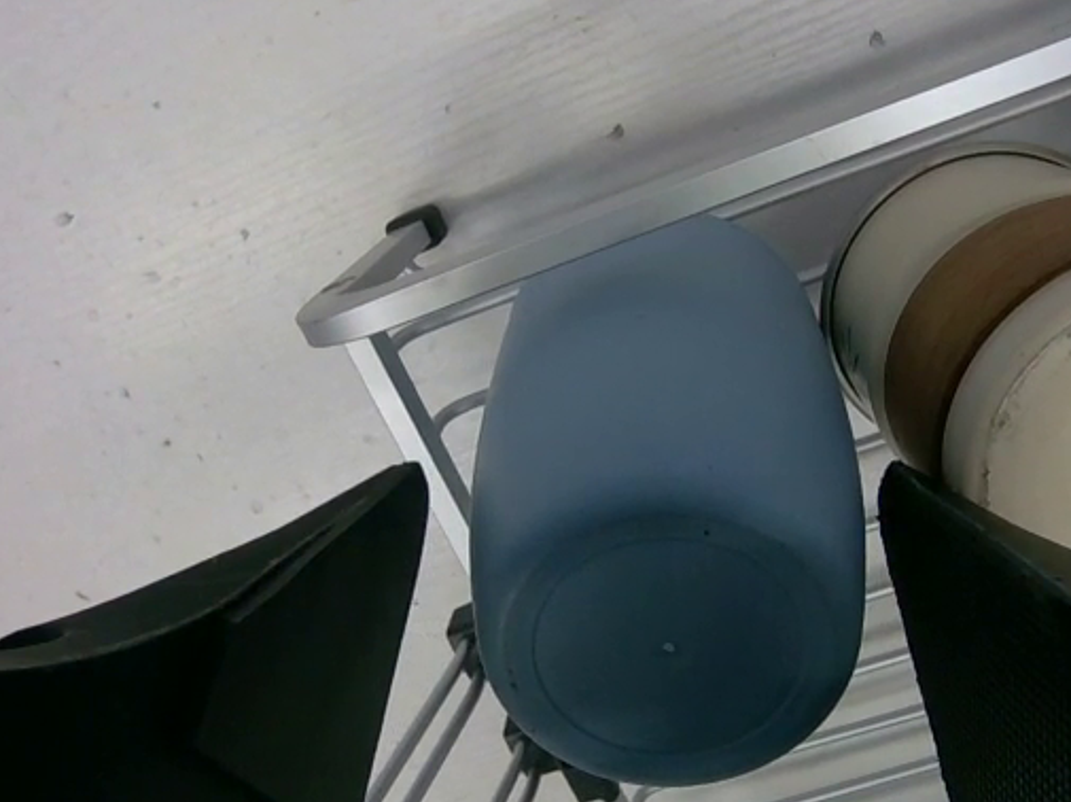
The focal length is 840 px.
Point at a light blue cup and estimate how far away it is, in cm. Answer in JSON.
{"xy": [666, 518], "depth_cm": 10.5}
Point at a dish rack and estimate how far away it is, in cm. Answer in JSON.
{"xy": [864, 781], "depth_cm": 32.0}
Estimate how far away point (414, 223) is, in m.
0.233
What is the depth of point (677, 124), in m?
0.235
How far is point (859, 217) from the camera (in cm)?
19.5
